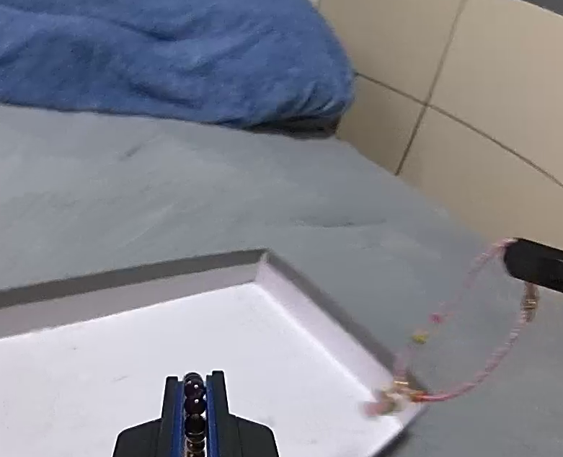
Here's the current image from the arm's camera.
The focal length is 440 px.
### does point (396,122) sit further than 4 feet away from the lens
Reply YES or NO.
YES

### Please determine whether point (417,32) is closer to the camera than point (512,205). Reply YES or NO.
NO

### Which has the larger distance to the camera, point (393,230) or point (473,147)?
Point (473,147)

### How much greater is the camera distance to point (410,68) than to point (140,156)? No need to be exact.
3 feet

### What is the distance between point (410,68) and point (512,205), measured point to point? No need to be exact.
2 feet

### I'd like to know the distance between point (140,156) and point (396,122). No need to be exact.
4 feet

